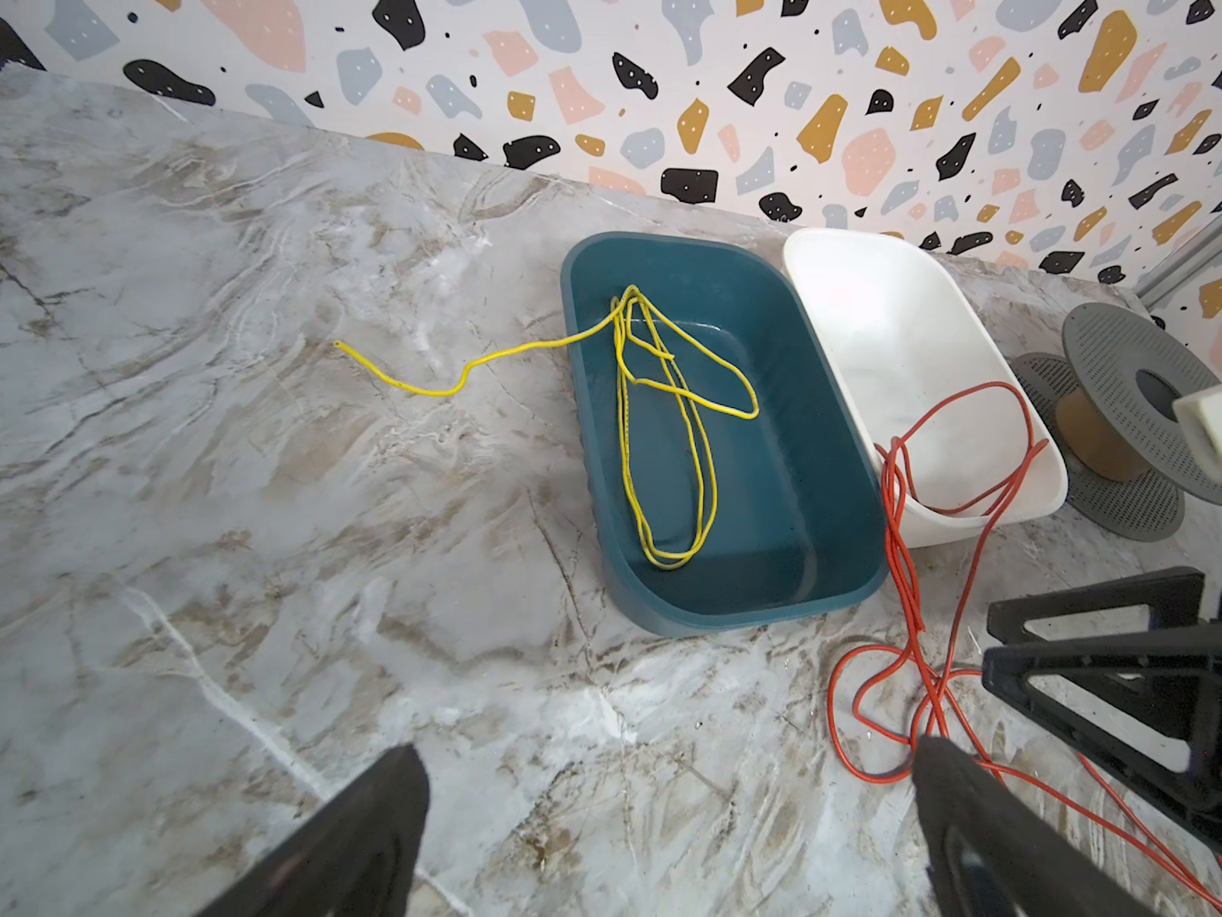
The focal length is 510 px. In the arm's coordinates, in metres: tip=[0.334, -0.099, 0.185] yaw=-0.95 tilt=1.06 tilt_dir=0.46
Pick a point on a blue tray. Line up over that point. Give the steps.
Blue tray: pixel (790, 558)
Where the gripper would land: (558, 816)
Error right in the picture ~ 0.131 m
Error up in the picture ~ 0.131 m
Picture right, in the arm's axes = (cos(yaw), sin(yaw)) = (cos(-0.95), sin(-0.95)) = (0.582, -0.813)
Picture up, in the arm's axes = (-sin(yaw), cos(yaw)) = (0.813, 0.582)
Move = error right * picture right + error up * picture up = 0.131 * (0.582, -0.813) + 0.131 * (0.813, 0.582) = (0.183, -0.030) m
New position = tip + move = (0.334, -0.099) + (0.183, -0.030) = (0.517, -0.129) m
Length of the move = sqrt(0.183**2 + (-0.030)**2) = 0.185 m
Lined up to begin with (within 0.02 m)? 0.185 >= 0.02, so no
